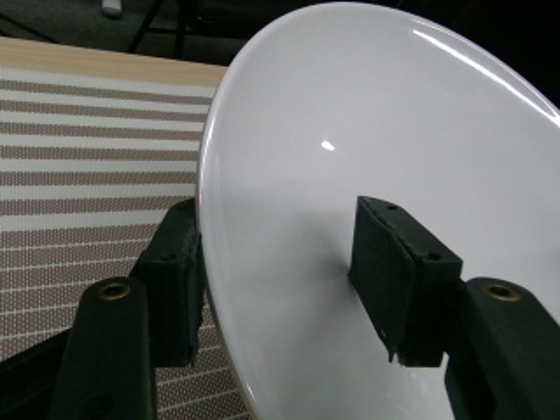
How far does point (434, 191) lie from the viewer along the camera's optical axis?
0.558 ft

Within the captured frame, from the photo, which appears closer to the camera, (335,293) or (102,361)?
(102,361)

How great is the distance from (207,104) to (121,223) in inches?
5.99

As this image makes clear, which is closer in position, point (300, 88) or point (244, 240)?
point (244, 240)

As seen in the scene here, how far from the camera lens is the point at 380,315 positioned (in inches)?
3.45

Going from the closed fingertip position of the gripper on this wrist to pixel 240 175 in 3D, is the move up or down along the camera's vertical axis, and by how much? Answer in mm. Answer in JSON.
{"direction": "up", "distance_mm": 17}

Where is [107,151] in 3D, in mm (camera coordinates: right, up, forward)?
(-127, 43, 269)

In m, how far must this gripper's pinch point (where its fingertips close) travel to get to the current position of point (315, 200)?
0.02

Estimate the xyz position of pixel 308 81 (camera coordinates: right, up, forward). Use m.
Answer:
(0.010, 0.048, 0.143)

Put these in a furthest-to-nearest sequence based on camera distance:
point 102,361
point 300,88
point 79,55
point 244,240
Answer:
point 79,55
point 300,88
point 244,240
point 102,361

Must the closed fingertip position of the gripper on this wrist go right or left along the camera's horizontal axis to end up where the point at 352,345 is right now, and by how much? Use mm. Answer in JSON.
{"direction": "right", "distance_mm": 17}

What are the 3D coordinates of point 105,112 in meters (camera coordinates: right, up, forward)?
(-0.138, 0.077, 0.290)

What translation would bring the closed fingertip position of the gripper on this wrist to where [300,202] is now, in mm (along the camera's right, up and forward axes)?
(5, 10, 5)

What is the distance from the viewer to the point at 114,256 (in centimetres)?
22.7

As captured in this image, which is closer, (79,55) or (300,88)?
(300,88)

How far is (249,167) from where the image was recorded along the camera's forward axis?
11.3 centimetres

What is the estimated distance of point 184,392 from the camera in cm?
20.1

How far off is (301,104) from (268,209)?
4.9cm

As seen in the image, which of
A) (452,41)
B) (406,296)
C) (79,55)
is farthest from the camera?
(79,55)

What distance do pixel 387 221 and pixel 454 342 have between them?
0.091 ft

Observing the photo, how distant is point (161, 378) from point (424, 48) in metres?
0.21

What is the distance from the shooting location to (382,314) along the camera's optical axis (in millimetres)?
86

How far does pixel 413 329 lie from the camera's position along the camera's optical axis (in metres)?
0.08

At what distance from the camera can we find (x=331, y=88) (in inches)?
5.98

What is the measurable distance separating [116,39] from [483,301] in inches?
61.41

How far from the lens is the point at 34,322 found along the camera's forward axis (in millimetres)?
188
